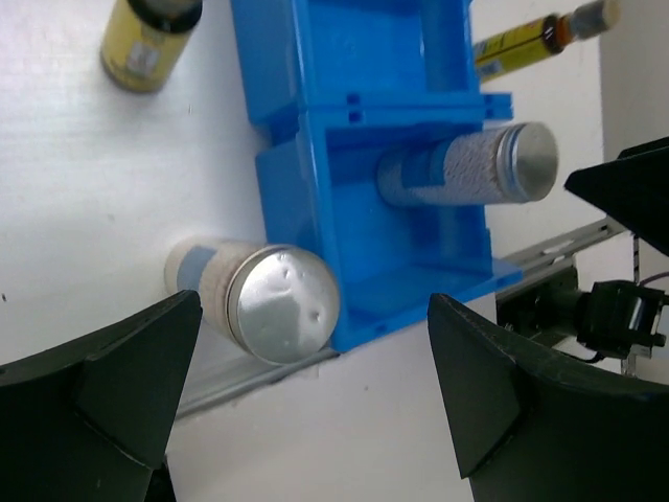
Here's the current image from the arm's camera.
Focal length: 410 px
Give me the depth of point (135,93). In centimetres, please.
28.8 cm
Give me the depth of point (201,478). In centimetres, please.
33.1 cm
Give me the depth of point (292,338). In centimetres, please.
19.9 cm
Give me the depth of point (458,231). In centimetres, please.
44.2 cm
Give me the depth of point (273,156). In centimetres, please.
30.9 cm
Give me the depth of point (505,473). In centimetres, please.
8.4 cm
How far does point (478,319) lie from the point of view of this shot? In centimetres, please.
11.2 cm
